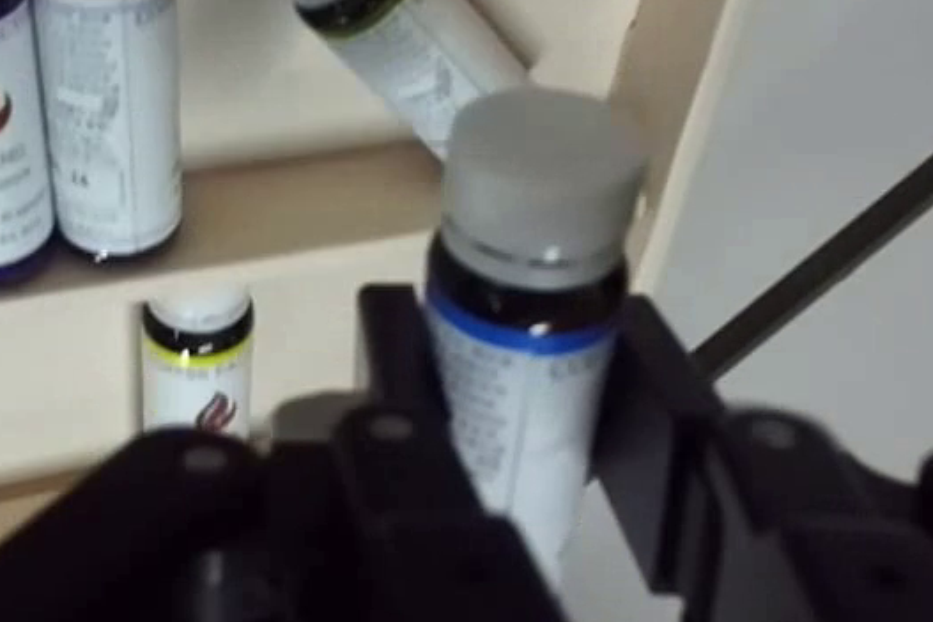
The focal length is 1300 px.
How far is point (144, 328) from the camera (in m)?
0.268
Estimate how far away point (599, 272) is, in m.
0.153
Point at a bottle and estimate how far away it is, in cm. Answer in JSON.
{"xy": [519, 420], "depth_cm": 15.9}
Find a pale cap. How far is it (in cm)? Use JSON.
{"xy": [547, 174], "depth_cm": 14.8}
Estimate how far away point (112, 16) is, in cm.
20.6
